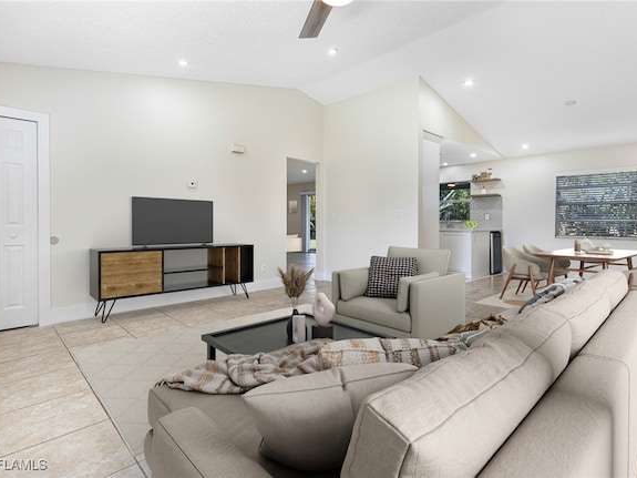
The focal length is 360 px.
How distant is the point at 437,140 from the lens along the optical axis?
5658 mm

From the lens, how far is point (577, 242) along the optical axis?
16.2 feet

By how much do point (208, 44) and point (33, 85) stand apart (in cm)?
178

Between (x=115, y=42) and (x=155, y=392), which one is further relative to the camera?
(x=115, y=42)

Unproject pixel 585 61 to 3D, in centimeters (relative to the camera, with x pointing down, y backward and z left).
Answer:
(-211, -429, -318)

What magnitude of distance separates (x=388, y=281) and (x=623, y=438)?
2.36 metres

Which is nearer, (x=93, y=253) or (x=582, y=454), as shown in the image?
(x=582, y=454)

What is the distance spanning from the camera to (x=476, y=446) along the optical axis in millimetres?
568

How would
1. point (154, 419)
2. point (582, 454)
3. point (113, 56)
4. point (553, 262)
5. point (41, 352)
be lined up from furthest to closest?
point (553, 262), point (113, 56), point (41, 352), point (154, 419), point (582, 454)

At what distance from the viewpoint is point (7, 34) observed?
3054mm

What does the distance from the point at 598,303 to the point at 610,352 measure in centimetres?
43

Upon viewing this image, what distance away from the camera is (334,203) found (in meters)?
6.32

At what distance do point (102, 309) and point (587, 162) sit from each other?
8367 millimetres

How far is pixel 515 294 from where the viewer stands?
5.29 meters

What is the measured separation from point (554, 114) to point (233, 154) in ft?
16.1

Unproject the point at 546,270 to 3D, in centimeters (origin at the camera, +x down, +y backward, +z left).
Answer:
(45, -530, -335)

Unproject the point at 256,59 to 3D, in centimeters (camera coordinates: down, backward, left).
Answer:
(-212, -431, 73)

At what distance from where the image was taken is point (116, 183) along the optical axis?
4.22 meters

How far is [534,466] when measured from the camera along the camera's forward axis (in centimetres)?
57

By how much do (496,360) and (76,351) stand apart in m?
3.31

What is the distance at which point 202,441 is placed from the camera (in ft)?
2.84

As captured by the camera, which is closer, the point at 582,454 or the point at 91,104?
the point at 582,454

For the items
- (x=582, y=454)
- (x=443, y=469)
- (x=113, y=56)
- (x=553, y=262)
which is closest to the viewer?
(x=443, y=469)
